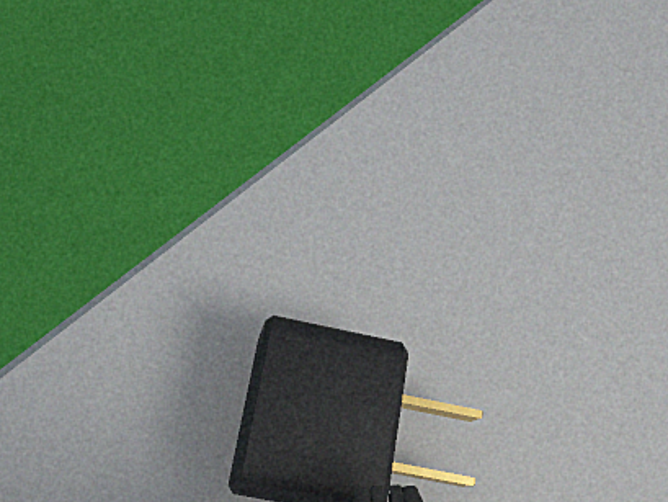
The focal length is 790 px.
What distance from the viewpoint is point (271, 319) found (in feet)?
0.471

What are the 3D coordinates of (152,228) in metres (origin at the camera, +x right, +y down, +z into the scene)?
(-0.219, -0.027, 0.959)

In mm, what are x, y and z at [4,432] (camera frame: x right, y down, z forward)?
(-62, 34, 148)

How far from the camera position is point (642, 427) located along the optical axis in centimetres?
17.1

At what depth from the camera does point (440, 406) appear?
0.493 feet

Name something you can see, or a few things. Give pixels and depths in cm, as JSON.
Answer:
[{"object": "charger", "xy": [327, 417], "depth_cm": 13.9}]

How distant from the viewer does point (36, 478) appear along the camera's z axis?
14.7 centimetres

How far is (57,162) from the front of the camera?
0.965 m

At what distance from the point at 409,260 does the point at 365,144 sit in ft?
0.094

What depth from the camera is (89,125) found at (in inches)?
38.84

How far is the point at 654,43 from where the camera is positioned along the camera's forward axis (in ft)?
0.669

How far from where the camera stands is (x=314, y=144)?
7.02 inches
